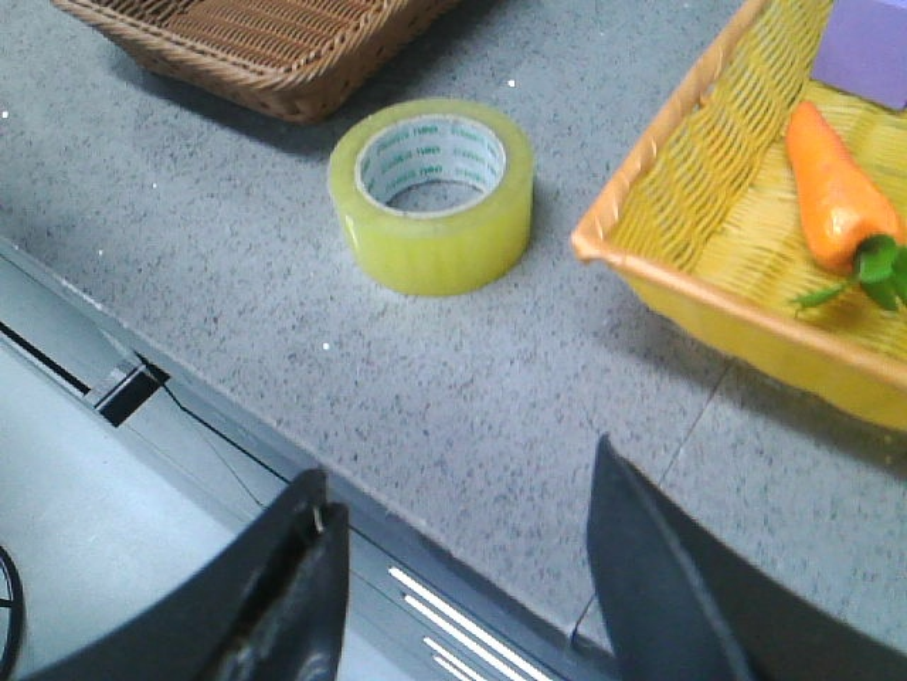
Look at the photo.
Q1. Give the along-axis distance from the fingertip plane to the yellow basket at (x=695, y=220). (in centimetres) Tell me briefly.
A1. The gripper's remaining advance to be level with the yellow basket at (x=695, y=220) is 26.0 cm.

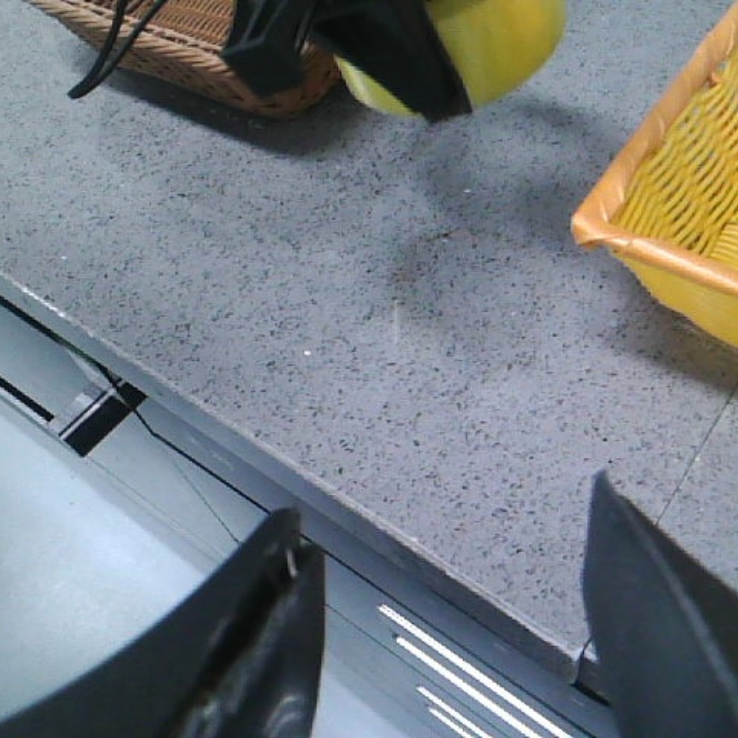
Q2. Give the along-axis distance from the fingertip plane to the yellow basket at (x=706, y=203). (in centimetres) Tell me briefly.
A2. The gripper's remaining advance to be level with the yellow basket at (x=706, y=203) is 26.3 cm.

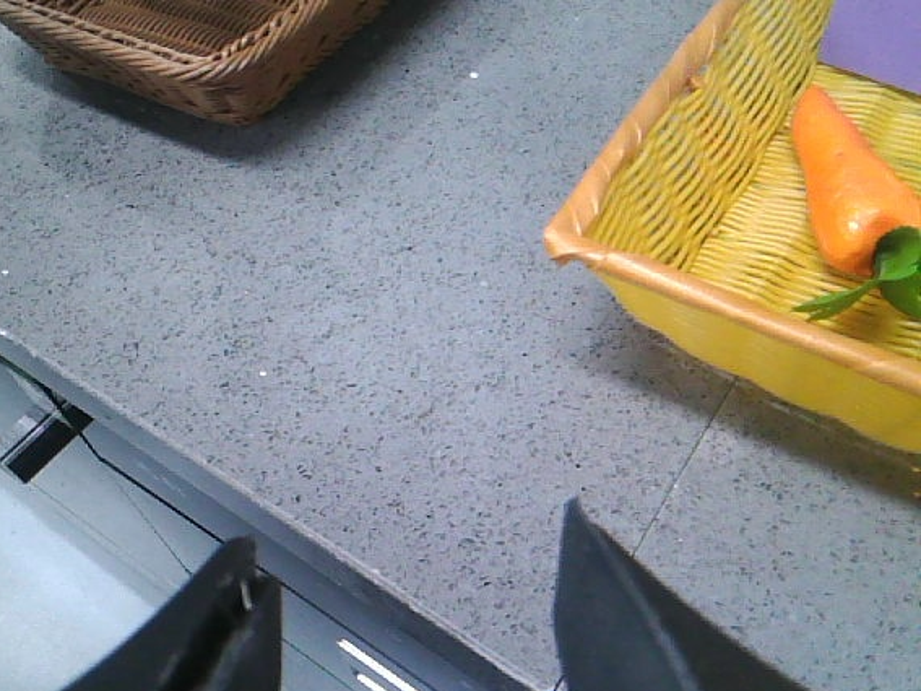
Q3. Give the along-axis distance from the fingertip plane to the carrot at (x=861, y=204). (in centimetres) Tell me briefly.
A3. The gripper's remaining advance to be level with the carrot at (x=861, y=204) is 23.3 cm.

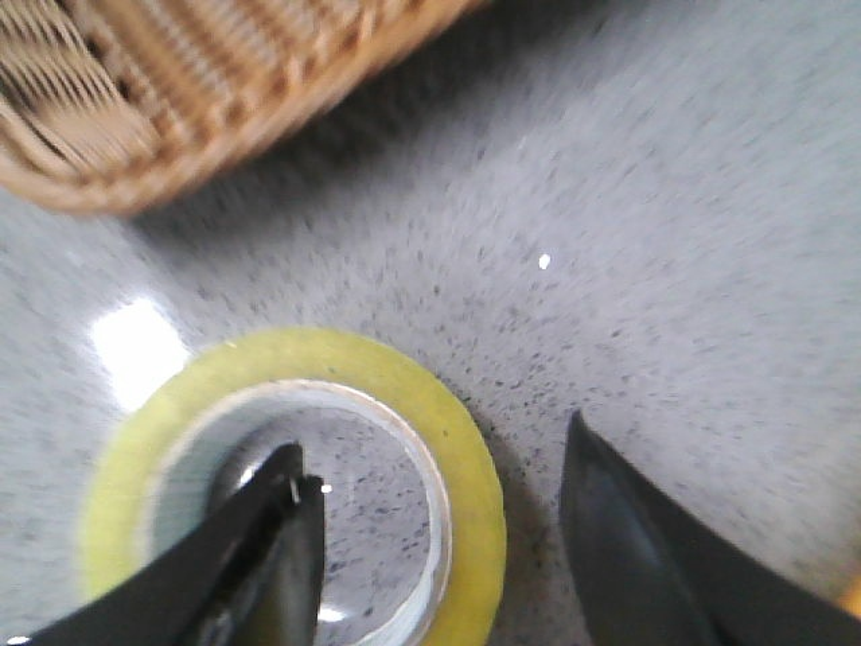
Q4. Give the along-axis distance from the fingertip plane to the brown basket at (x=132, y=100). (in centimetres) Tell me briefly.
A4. The gripper's remaining advance to be level with the brown basket at (x=132, y=100) is 14.4 cm.

